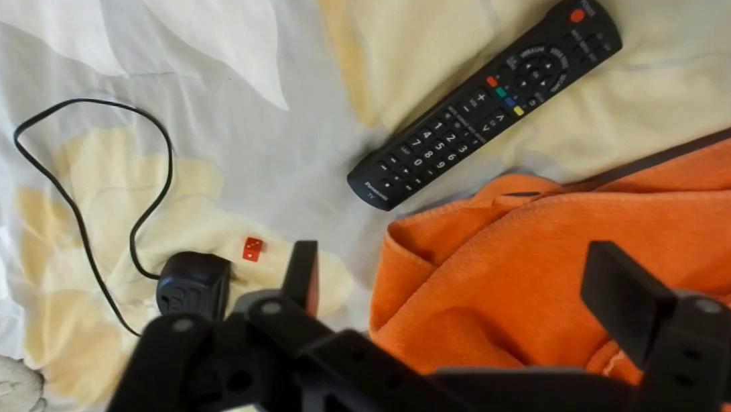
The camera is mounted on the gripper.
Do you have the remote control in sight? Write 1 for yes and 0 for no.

1

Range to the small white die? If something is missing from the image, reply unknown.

unknown

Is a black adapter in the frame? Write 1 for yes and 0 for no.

1

